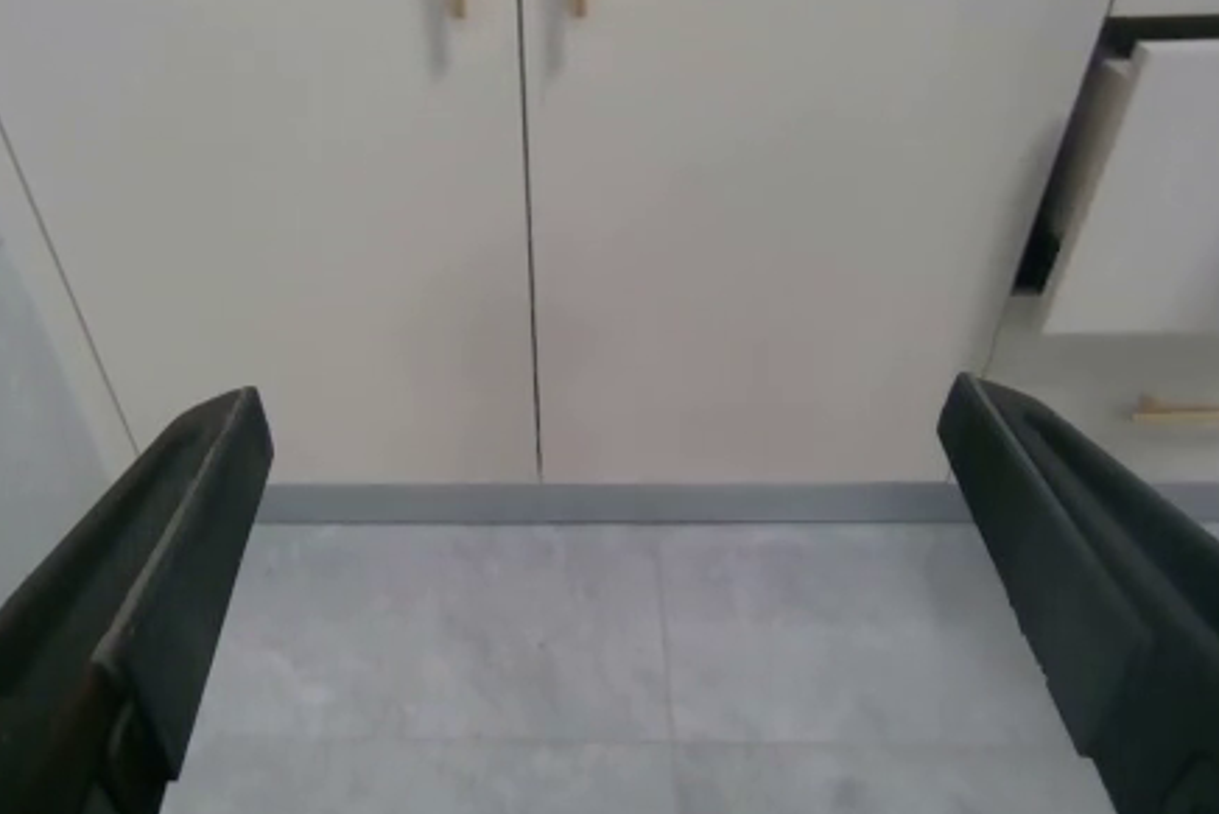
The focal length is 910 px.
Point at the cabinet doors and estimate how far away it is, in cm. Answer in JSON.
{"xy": [546, 191], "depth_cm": 74.4}
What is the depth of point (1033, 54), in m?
0.66
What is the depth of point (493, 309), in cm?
82.2
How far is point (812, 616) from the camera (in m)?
0.96
